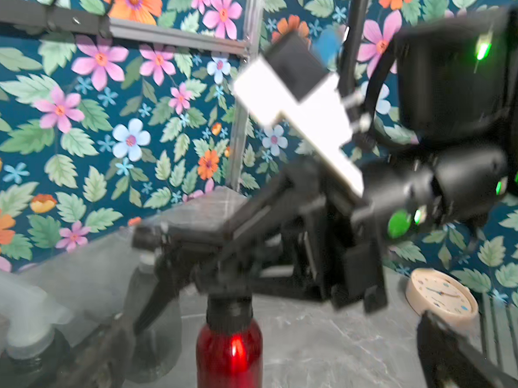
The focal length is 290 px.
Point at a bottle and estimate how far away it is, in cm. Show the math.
Position in the image: (230, 340)
Opposite edges: (196, 358), (261, 358)
Apparent size = 261 - 196 = 65 px
Physical size ~ 4.5 cm
Depth = focal length * physical size / apparent size = 290 * 4.5 / 65 = 20.1 cm
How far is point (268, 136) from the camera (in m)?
0.871
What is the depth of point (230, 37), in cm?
77.4
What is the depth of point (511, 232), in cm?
61.9
